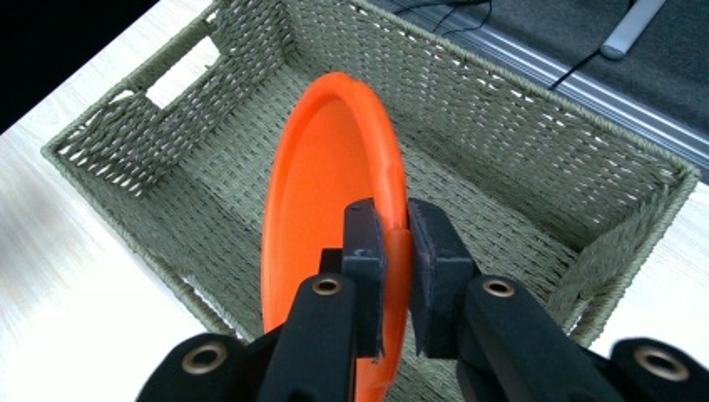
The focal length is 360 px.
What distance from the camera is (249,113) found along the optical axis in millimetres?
415

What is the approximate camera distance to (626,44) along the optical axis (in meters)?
1.240

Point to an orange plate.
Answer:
(325, 191)

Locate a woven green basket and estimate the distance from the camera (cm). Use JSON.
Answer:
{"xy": [520, 141], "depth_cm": 30.0}

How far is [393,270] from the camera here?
0.088m

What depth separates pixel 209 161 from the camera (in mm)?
398

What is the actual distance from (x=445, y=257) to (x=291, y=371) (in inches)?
1.49

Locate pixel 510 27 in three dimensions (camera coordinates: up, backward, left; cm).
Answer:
(65.9, -137.7, -59.8)

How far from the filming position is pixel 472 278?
0.072 m

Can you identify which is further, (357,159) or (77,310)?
(77,310)

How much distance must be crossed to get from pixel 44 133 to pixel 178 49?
0.903ft

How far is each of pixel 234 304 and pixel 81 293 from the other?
18.8 centimetres

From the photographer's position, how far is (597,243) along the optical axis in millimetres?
290

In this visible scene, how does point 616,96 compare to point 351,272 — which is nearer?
point 351,272

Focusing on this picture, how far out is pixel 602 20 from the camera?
1.335m

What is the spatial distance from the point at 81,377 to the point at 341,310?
0.403 m

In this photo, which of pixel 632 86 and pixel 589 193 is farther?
pixel 632 86

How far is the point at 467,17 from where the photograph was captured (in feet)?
4.653

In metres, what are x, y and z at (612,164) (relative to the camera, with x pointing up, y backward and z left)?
(0.025, -0.256, -0.183)
